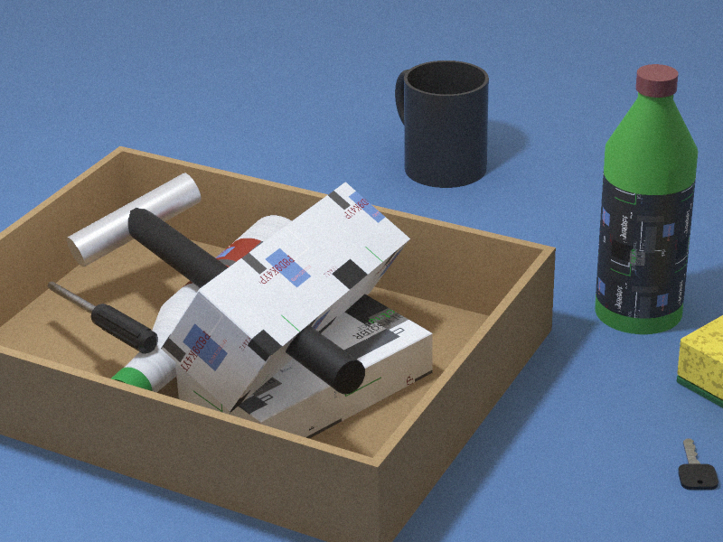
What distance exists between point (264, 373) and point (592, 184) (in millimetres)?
483

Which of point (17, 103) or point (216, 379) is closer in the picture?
point (216, 379)

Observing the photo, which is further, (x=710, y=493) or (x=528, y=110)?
(x=528, y=110)

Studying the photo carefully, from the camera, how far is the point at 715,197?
148.2cm

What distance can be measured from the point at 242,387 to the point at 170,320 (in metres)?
0.122

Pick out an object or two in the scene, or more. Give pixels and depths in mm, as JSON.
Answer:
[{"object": "key", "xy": [696, 471], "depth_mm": 1144}, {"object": "screwdriver", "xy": [113, 322], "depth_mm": 1215}]

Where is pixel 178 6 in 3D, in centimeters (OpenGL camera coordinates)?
(-20.8, 30.0, -188.8)

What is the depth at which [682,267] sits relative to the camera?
1.280 meters

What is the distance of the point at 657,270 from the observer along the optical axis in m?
1.266

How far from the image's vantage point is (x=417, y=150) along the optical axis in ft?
4.918

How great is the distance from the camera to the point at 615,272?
1279mm

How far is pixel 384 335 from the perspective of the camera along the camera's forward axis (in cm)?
123.0

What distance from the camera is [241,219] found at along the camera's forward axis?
1.391 m

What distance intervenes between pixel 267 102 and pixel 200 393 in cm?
53.9

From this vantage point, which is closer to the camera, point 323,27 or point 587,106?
point 587,106

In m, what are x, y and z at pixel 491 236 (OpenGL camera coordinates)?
(0.100, 0.027, -1.282)

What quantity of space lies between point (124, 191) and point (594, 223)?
40.9 cm

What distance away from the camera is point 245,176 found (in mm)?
1374
